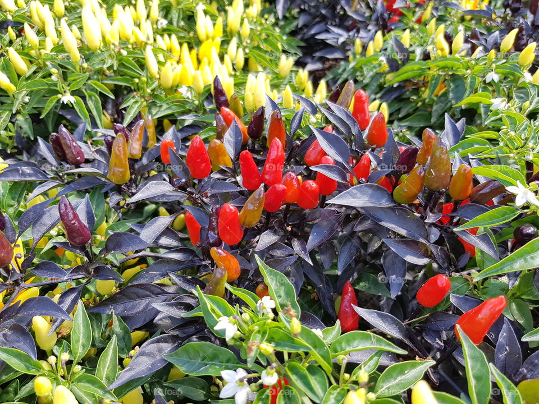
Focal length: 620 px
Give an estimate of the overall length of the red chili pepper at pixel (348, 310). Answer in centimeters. 2.8 cm
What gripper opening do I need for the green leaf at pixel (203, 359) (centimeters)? 1.6 cm
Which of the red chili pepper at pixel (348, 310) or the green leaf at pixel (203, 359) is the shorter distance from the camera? The green leaf
